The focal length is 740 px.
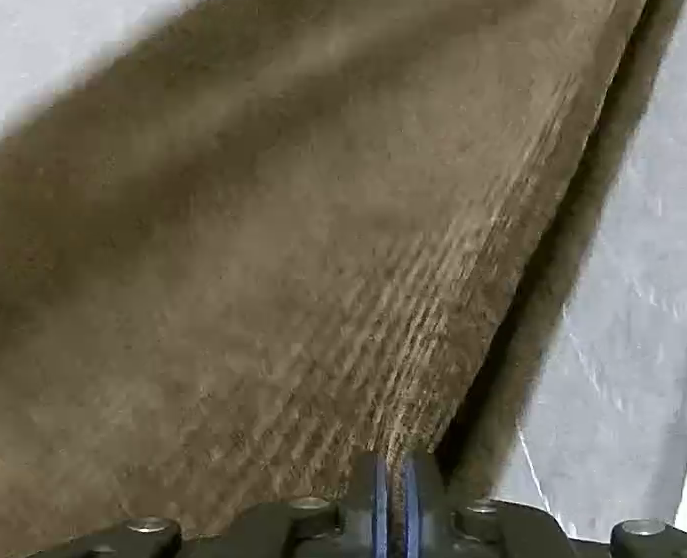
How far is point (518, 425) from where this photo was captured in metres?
0.228

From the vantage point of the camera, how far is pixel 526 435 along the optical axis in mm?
226

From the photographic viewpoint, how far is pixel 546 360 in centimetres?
24.3

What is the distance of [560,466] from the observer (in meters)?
0.218

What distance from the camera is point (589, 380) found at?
23.9cm

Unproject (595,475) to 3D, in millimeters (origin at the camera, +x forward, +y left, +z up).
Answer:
(216, -78, -61)

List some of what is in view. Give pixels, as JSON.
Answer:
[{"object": "pants", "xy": [260, 185]}]

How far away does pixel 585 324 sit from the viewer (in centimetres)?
25.4

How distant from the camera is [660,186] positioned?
303 mm

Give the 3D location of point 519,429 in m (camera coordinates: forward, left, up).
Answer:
(0.227, -0.055, -0.048)

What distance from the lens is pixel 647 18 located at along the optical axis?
396 mm
